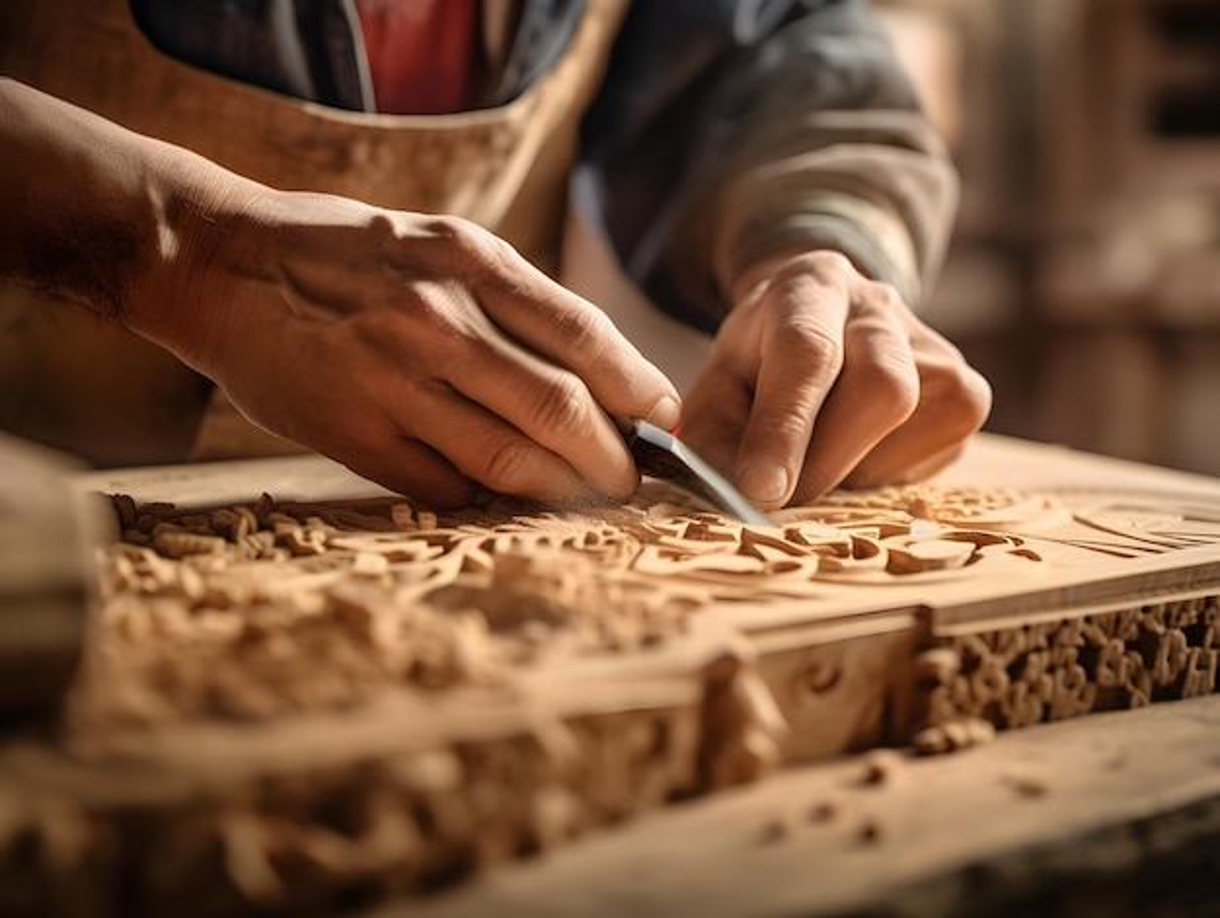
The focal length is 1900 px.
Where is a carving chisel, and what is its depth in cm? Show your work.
Location: (686, 470)
Endpoints: (620, 423), (772, 525)
Size in the image = sqrt((772 - 620)^2 + (525 - 423)^2) = 183 px
Actual size: about 5.5 cm
Distance = focal length * actual size / size in the image = 1900 * 5.5 / 183 = 57.1 cm
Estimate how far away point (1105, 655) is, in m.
0.510
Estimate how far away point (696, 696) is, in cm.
43.9
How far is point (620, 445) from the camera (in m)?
0.566
